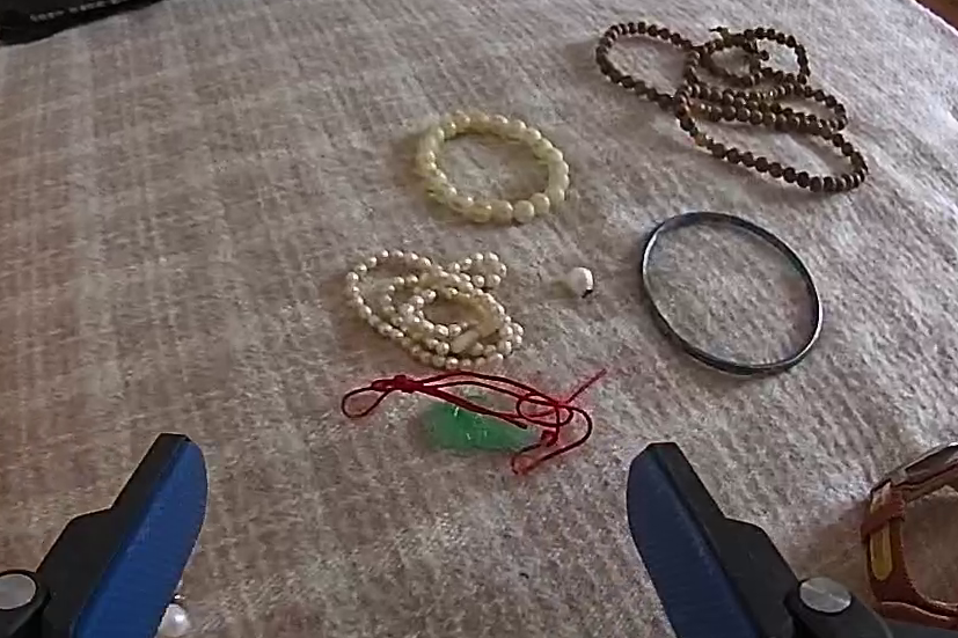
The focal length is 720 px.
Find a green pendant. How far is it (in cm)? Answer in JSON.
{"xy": [460, 430], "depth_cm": 19.3}
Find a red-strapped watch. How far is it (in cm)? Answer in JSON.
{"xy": [949, 466], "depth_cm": 15.9}
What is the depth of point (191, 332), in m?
0.213
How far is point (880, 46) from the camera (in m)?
0.361
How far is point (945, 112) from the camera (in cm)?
32.1
